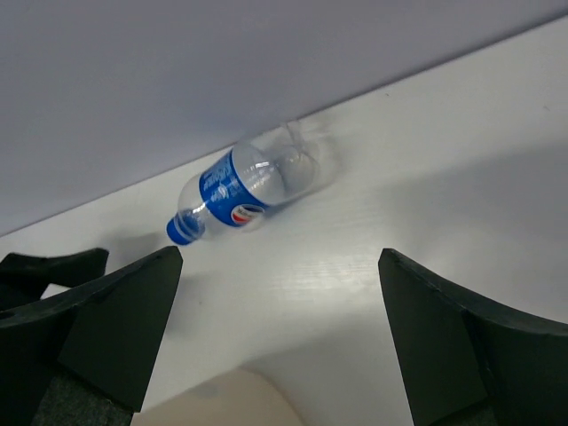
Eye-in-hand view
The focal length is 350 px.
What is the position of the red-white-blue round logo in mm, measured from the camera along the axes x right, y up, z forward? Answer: -38, -2, 274
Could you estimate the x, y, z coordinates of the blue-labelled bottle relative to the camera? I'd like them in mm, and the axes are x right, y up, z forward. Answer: -18, 29, 259
